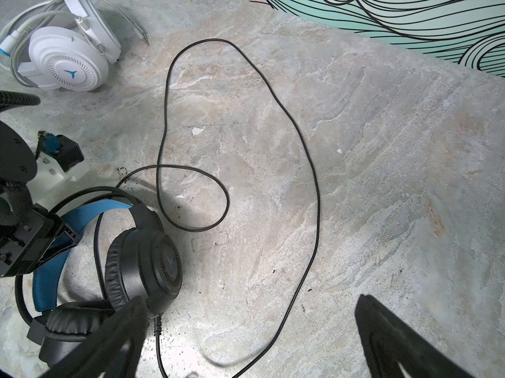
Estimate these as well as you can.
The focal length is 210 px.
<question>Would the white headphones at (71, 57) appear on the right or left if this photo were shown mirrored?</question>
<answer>right</answer>
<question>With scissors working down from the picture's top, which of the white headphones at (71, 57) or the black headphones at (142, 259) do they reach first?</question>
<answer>the white headphones</answer>
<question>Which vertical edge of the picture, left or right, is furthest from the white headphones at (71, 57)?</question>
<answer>right</answer>
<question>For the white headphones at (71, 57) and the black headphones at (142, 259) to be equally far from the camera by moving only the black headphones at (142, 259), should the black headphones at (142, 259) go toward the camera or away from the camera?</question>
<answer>away from the camera</answer>
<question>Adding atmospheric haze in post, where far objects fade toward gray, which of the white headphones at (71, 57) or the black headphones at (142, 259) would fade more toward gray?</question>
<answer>the white headphones</answer>
